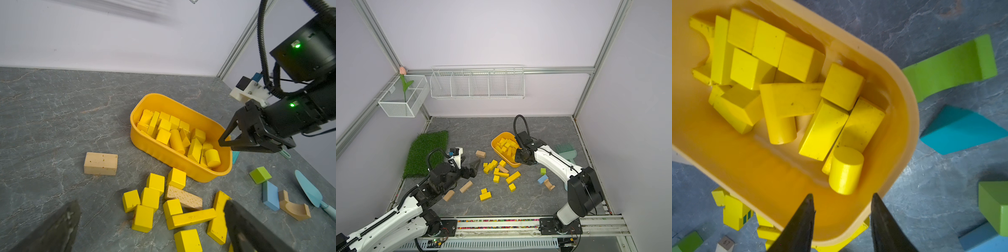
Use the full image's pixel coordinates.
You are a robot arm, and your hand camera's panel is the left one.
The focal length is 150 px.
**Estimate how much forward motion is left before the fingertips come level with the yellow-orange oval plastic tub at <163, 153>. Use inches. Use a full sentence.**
To be level with the yellow-orange oval plastic tub at <163, 153>, the gripper must still advance 7.8 inches.

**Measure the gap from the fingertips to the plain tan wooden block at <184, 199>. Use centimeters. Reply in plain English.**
Straight-line range from the fingertips to the plain tan wooden block at <184, 199>: 22.7 centimeters.

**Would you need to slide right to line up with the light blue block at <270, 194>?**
Yes.

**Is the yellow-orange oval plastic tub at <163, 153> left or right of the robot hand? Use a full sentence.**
Measured against the claw, the yellow-orange oval plastic tub at <163, 153> lies right.

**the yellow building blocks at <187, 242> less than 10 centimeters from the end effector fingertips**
No.

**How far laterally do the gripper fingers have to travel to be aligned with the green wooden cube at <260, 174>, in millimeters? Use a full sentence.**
The left/right displacement of the green wooden cube at <260, 174> relative to the tool tip is 285 millimeters to the right.

